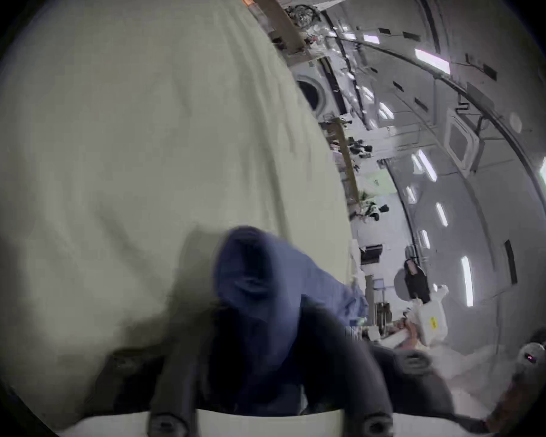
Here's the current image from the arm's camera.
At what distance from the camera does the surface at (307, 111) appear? Roughly 59.5 centimetres from the viewpoint.
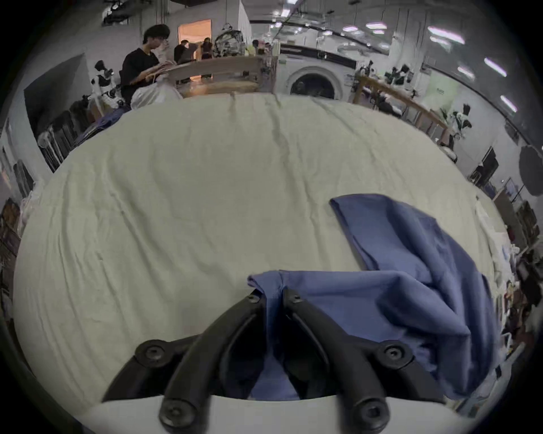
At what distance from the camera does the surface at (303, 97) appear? Roughly 51.0 centimetres from the viewpoint.
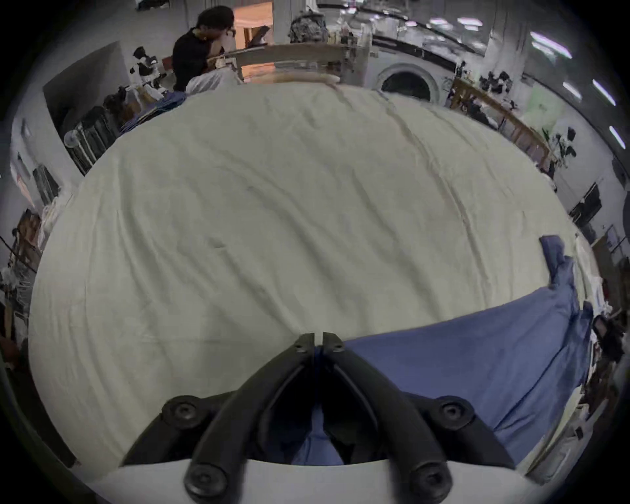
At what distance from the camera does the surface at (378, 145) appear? Roughly 24.4 centimetres from the viewpoint.
